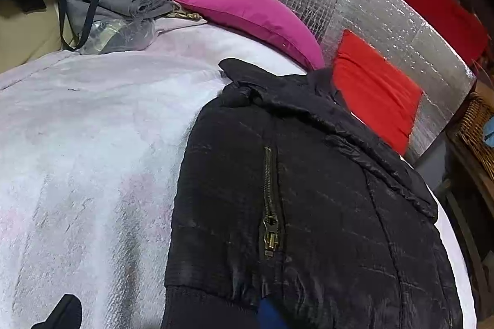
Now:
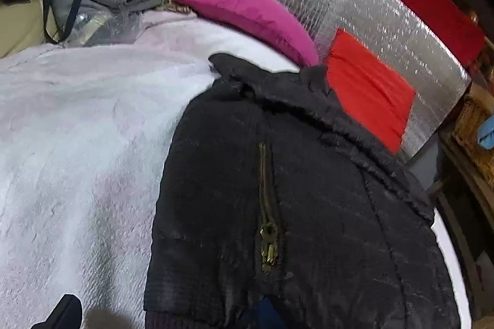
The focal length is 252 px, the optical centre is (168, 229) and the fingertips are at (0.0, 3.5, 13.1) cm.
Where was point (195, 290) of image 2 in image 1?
[207, 268]
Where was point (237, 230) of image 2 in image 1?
[244, 222]
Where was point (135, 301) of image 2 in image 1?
[156, 281]
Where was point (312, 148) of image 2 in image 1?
[316, 149]
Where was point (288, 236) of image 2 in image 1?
[289, 227]
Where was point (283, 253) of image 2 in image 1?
[283, 242]
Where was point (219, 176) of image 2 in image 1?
[228, 175]
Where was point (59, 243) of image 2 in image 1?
[90, 232]
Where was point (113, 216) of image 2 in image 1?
[137, 210]
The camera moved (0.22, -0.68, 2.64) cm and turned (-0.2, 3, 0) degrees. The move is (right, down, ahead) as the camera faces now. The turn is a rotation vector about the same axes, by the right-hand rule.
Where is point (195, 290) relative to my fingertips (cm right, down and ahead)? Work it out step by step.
Same point in image 1: (207, 268)
Lens distortion: small
Corrected for the turn = (207, 268) rotated by (0.2, -3, 0) degrees = (194, 267)
Shift in y = 267 - 290 = -23 px
Pixels from centre = 267 - 229 = 38 px
Depth = (focal length * move down - pixels from centre * move ahead) / shift = (252 * (-0.68) - 38 * 2.64) / (-23) = (-171.36 - 100.32) / (-23) = -271.68 / (-23) = 11.8 cm
Right of the camera = (x - centre x) * depth / focal length = (195 - 168) * 11.8 / 252 = 1.3 cm
Down from the camera = (y - centre y) * depth / focal length = (290 - 229) * 11.8 / 252 = 2.9 cm
Offset = (right, down, depth) - fingertips = (1.3, 2.9, 11.8) - (0.0, 3.5, 13.1) = (1.3, -0.6, -1.3) cm
Would the fingertips close on that exact spot? yes
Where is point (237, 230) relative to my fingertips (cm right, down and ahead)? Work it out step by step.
Same point in image 1: (244, 222)
Lens distortion: small
Corrected for the turn = (244, 222) rotated by (0.2, -3, 0) degrees = (230, 221)
Shift in y = 221 - 230 = -9 px, too small to triangulate
Depth ~ 14.5 cm
Right of the camera = (x - centre x) * depth / focal length = (237 - 168) * 14.5 / 252 = 4.0 cm
Down from the camera = (y - centre y) * depth / focal length = (230 - 229) * 14.5 / 252 = 0.1 cm
Offset = (right, down, depth) - fingertips = (4.0, 0.1, 14.5) - (0.0, 3.5, 13.1) = (4.0, -3.4, 1.4) cm
Would the fingertips close on that exact spot? no
